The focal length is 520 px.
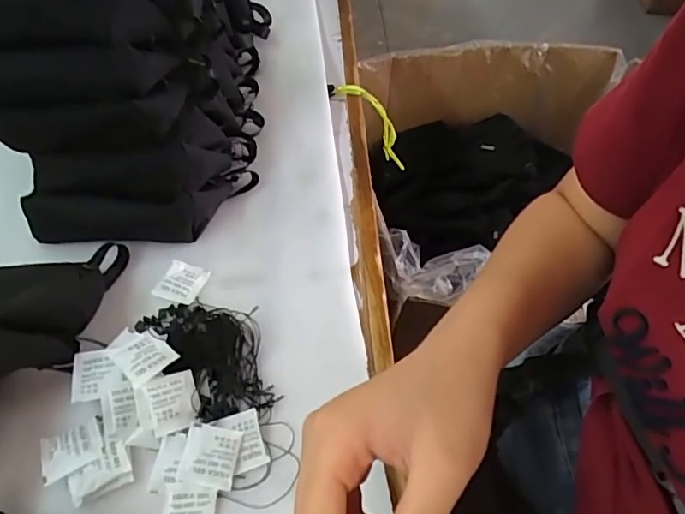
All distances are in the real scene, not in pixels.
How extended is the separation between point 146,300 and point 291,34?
42.0 centimetres

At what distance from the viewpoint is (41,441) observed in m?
0.387

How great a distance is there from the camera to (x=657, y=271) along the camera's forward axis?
0.248 meters

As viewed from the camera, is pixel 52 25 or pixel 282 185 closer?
pixel 52 25

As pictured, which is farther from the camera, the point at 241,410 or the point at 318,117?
the point at 318,117

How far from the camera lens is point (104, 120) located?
1.468 ft

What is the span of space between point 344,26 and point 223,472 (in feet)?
1.932

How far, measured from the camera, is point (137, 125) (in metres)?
0.451

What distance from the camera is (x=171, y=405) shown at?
0.393 meters

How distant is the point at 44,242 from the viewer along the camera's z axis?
499mm

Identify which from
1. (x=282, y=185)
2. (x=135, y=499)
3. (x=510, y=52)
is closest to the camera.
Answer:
(x=135, y=499)

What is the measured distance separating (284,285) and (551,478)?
271mm

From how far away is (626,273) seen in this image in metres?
0.273

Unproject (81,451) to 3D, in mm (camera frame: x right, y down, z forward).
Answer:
(-190, 141, 378)

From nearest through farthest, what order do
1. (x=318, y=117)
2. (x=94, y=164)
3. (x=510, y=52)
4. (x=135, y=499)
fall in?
(x=135, y=499), (x=94, y=164), (x=318, y=117), (x=510, y=52)

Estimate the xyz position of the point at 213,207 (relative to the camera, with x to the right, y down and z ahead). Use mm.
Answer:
(-126, -48, 506)

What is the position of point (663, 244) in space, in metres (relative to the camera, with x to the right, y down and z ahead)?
(0.152, -0.006, 0.246)

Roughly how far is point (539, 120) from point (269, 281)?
882 mm

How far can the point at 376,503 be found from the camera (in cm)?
24.1

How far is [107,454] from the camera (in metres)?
0.376

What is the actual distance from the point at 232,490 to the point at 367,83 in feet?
2.554

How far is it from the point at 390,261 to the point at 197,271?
28.6 cm
